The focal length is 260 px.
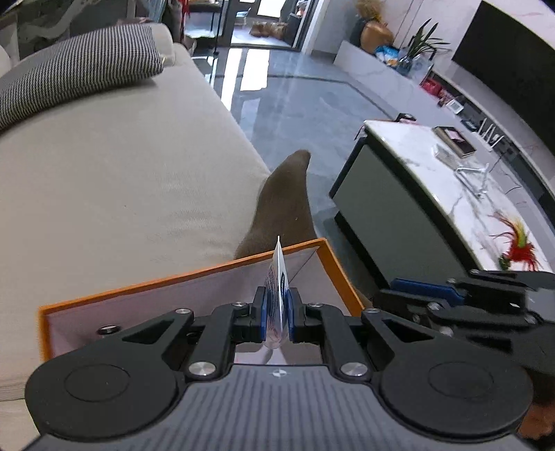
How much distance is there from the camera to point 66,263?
21.2cm

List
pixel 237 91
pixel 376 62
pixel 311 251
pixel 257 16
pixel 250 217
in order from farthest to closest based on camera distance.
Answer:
pixel 257 16, pixel 376 62, pixel 237 91, pixel 250 217, pixel 311 251

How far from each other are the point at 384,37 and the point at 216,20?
4.441 feet

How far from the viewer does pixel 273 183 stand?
37.5 cm

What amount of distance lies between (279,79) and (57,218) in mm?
1667

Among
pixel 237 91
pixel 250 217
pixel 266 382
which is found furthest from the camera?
pixel 237 91

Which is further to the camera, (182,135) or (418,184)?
(418,184)

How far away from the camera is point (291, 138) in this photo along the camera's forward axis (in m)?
1.132

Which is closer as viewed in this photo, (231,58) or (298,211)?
(298,211)

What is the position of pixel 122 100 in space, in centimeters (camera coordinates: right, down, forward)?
(-31.2, -26.1, 39.8)

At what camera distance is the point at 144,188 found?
0.298 m

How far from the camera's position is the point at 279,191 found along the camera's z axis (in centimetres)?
36.2

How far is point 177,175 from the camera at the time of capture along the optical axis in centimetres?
32.7

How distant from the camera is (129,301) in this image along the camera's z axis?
126 millimetres

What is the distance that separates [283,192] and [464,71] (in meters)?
1.905

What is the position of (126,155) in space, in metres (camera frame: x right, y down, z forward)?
(-0.225, -0.113, 0.323)

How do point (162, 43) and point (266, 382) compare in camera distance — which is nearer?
point (266, 382)

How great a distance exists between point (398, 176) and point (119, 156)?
22.69 inches

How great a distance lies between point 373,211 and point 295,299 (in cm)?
62.4

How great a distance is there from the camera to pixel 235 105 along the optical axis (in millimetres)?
1216

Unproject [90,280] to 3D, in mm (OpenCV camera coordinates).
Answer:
(-197, 51, 214)

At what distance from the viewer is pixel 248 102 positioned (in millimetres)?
1258

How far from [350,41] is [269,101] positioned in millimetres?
1304
